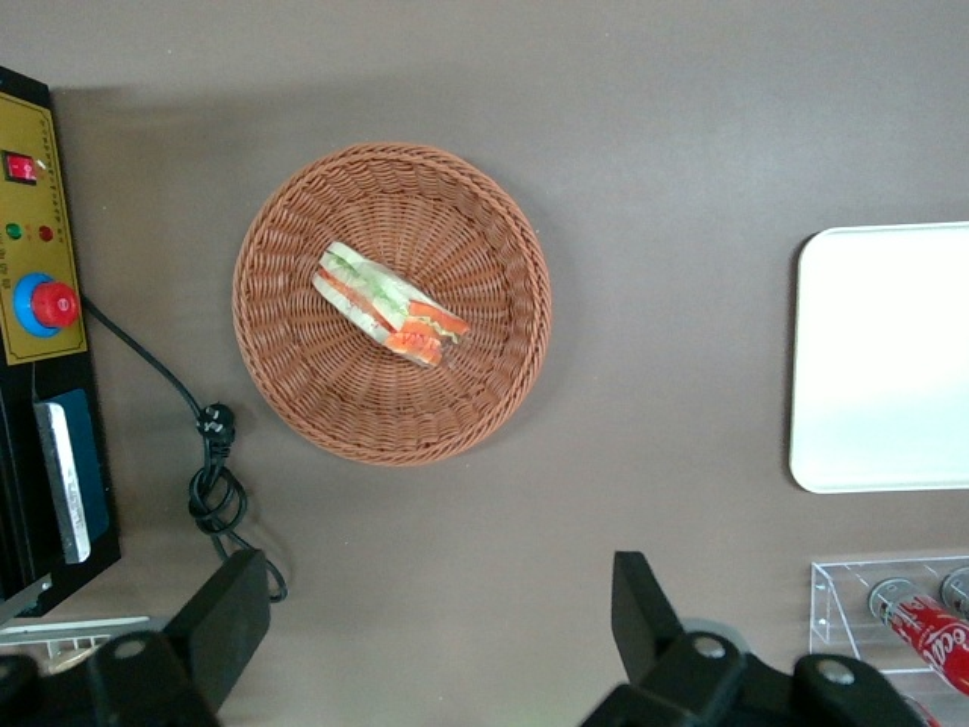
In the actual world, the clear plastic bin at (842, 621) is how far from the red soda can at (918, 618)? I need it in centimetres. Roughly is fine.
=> ~7 cm.
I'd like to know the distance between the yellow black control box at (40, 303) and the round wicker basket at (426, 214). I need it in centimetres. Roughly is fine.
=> ~35 cm.
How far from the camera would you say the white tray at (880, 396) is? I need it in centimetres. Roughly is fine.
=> ~58 cm.
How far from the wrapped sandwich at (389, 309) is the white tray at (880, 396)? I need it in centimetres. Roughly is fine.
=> ~49 cm.
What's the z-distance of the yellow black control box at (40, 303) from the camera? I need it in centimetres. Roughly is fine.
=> ~52 cm.
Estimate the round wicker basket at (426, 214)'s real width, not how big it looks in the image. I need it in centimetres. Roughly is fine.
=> ~29 cm.
